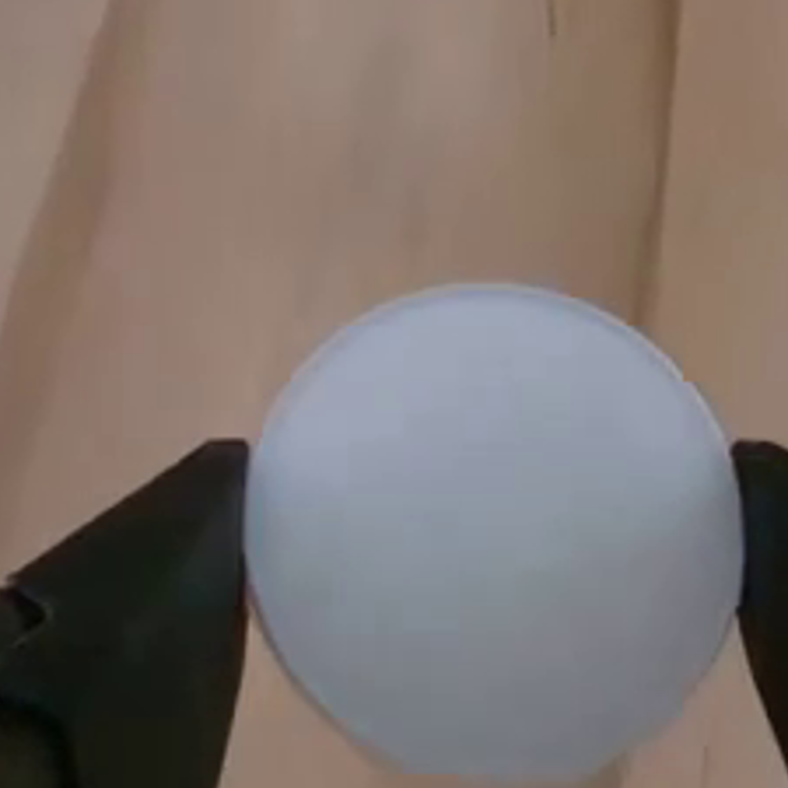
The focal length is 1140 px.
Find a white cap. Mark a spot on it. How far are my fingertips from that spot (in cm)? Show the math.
Where the fingertips would meet: pixel (505, 485), depth ≈ 10.9 cm
White cap: pixel (492, 481), depth ≈ 10.1 cm
Forward = object depth - fingertip depth = 10.1 - 10.9 = -0.8 cm
Right of the fingertips ≈ -0.2 cm
Down from the fingertips ≈ -0.2 cm
Distance = √(forward² + right² + down²) = √((-0.8)² + (-0.2)² + (-0.2)²) = 0.8 cm
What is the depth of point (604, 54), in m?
0.280
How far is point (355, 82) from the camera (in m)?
0.271
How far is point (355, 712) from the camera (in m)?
0.096
